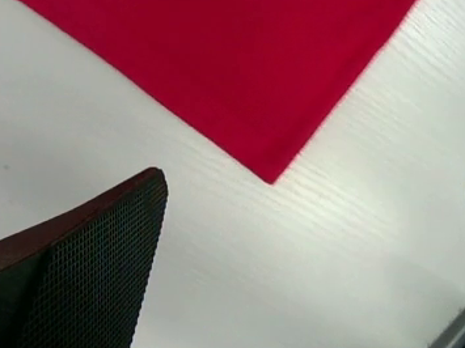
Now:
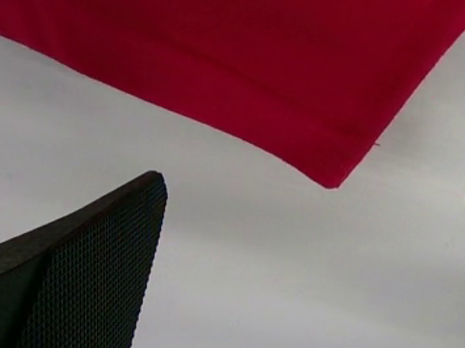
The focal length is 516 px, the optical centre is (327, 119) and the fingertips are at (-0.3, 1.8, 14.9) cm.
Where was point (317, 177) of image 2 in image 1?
[264, 173]
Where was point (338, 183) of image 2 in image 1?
[276, 180]
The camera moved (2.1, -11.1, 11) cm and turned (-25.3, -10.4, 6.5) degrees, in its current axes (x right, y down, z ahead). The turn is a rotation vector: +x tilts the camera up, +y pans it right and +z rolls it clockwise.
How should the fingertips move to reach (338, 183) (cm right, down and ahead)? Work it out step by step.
Same point in image 1: (276, 180)
Lens distortion: small
With the camera's turn undone = (276, 180) rotated by (25.3, 10.4, -6.5) degrees = (365, -54)
Disparity in y = -54 − 183 = -237 px
Pixels from centre = -54 − 119 = -173 px
Depth = (focal length × move down − pixels from centre × move ahead) / disparity = (516 × (-11.1) − (-173) × 11) / (-237) = (-5727.6 − (-1903)) / (-237) = -3824.6 / (-237) = 16.1 cm
Right of the camera = (x − centre x) × depth / focal length = (338 − 327) × 16.1 / 516 = 0.3 cm
Down from the camera = (y − centre y) × depth / focal length = (183 − 119) × 16.1 / 516 = 2.0 cm
From the fingertips = (right, down, depth) − fingertips = (0.3, 2.0, 16.1) − (-0.3, 1.8, 14.9) = (0.6, 0.2, 1.2) cm
Would closing now pinch that exact spot? maybe
